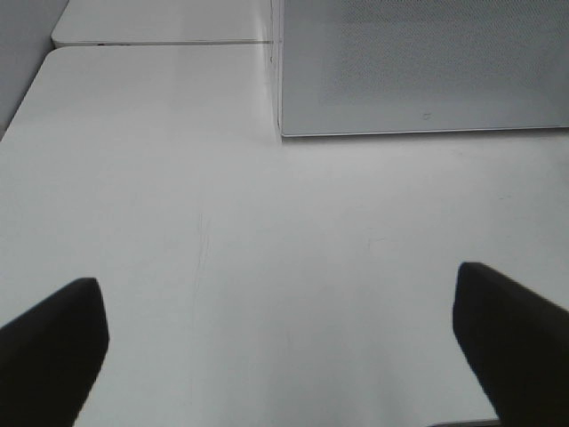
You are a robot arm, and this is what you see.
distance from camera to the bare white table near column 268, row 204 (mm) = 468
distance from camera to the point at column 313, row 282 (mm) = 403
distance from camera to the point at column 46, row 332 (mm) = 93
distance from camera to the point at column 367, row 355 (mm) = 358
distance from camera to the point at column 205, row 342 (mm) = 366
distance from camera to the point at column 285, row 39 (mm) = 432
